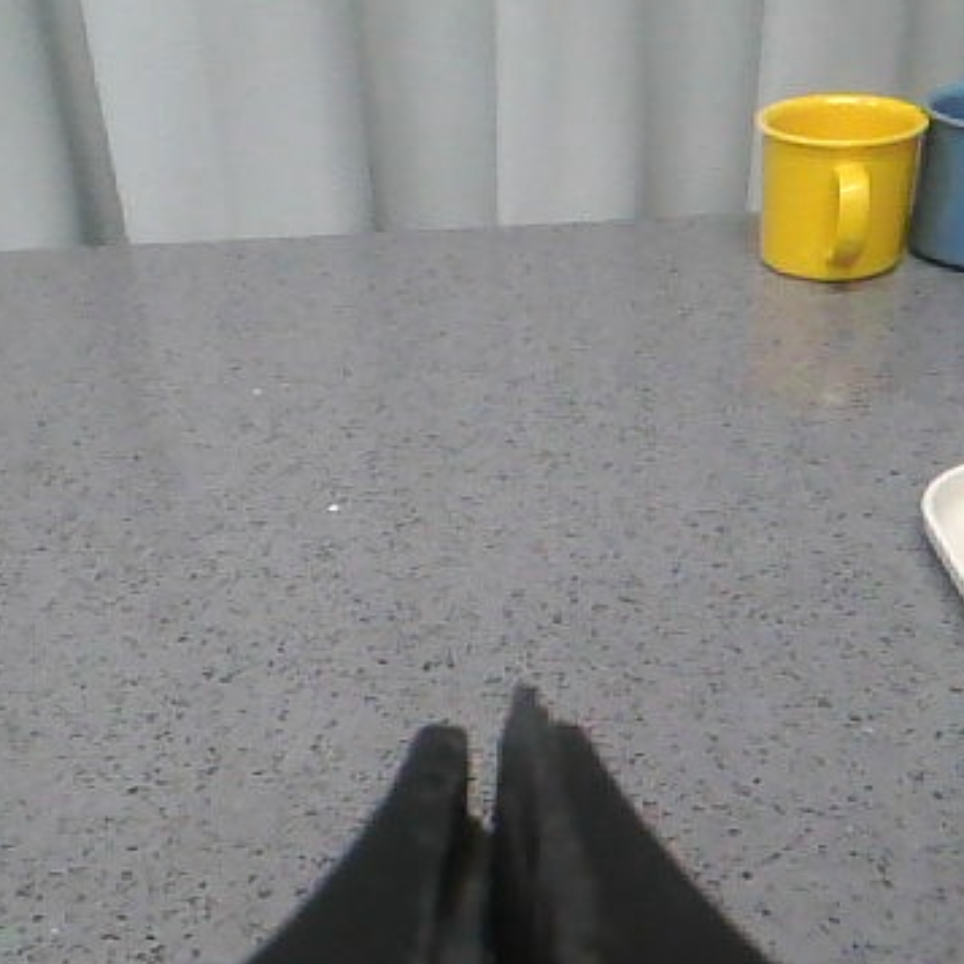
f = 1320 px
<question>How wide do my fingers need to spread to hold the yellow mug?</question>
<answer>I'd say 6.8 centimetres.</answer>
